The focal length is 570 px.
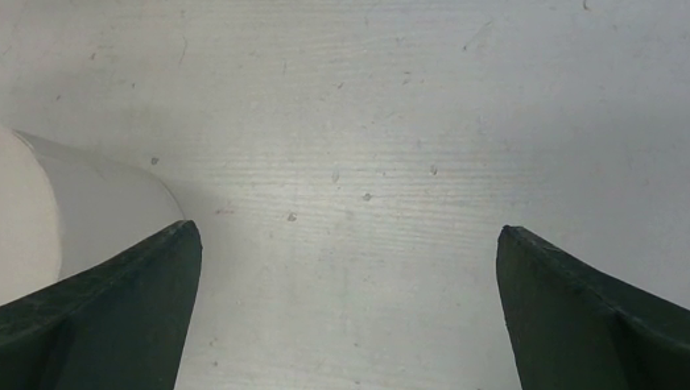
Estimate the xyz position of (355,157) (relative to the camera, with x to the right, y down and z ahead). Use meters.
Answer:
(0.006, -0.021, 0.310)

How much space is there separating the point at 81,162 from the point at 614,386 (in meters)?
0.248

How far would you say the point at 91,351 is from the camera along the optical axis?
9.0 cm

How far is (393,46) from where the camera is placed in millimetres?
313

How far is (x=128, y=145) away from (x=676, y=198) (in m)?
0.300

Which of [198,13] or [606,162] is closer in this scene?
[606,162]

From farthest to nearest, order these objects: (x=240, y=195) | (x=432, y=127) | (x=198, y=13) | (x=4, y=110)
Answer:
1. (x=4, y=110)
2. (x=198, y=13)
3. (x=240, y=195)
4. (x=432, y=127)

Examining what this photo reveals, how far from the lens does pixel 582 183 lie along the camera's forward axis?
0.278 m

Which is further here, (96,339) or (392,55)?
(392,55)

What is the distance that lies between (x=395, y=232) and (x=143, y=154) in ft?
0.523

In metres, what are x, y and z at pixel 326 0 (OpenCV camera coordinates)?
(-0.011, -0.113, 0.326)

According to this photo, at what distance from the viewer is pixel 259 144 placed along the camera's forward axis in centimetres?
32.5

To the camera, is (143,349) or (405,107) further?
(405,107)

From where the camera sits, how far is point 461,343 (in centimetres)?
28.4

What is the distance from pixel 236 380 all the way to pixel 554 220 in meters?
0.184

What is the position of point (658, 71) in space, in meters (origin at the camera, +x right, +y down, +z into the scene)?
(0.156, -0.061, 0.276)

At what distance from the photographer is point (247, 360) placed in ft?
1.018

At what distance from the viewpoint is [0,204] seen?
241 mm

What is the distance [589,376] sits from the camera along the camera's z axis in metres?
0.093

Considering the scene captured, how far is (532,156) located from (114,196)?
0.203 meters

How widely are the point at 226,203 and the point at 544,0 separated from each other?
0.673 feet

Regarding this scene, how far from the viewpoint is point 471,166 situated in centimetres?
29.3

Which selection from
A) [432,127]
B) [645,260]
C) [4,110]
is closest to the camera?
[645,260]
